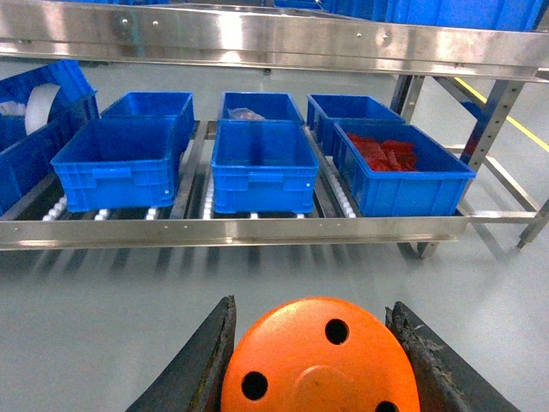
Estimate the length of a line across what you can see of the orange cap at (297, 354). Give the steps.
Actual size: about 3.9 cm
Edge pixels: (233, 354), (405, 354)
Size in pixels = 405 - 233 = 172 px
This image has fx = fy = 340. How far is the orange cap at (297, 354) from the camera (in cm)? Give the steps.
Depth = focal length * actual size / size in pixels = 340 * 3.9 / 172 = 7.7 cm
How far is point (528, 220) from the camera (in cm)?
145.2
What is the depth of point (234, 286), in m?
1.30
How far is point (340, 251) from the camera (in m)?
1.48
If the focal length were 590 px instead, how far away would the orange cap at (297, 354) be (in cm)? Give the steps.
Depth = focal length * actual size / size in pixels = 590 * 3.9 / 172 = 13.4 cm
